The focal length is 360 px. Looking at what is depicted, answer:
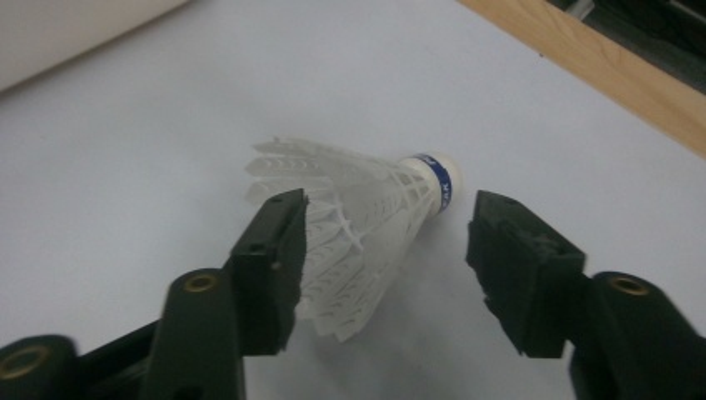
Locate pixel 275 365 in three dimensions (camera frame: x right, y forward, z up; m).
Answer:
(-0.026, 0.122, -0.056)

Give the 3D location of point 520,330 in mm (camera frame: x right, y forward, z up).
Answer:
(35, 74, -27)

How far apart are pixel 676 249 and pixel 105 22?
279mm

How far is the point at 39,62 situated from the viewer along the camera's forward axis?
0.144m

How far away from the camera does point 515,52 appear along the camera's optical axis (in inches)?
8.60

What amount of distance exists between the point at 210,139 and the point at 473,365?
0.139 meters

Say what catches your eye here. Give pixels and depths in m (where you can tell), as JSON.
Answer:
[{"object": "shuttlecock", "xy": [358, 229]}, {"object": "wooden strip", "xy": [583, 64], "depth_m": 0.259}]

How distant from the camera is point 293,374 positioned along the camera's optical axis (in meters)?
0.122

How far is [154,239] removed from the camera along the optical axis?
13.4 centimetres

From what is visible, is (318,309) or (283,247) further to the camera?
(318,309)

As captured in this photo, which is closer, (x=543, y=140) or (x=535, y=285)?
(x=535, y=285)

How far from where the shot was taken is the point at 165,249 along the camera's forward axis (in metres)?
0.133

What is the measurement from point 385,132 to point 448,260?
0.220 ft

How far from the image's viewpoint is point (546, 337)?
7.3 centimetres

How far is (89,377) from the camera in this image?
0.060m

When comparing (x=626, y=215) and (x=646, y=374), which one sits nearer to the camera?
(x=646, y=374)

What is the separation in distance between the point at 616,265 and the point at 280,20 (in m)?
0.207

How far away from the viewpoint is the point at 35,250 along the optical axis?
0.411ft
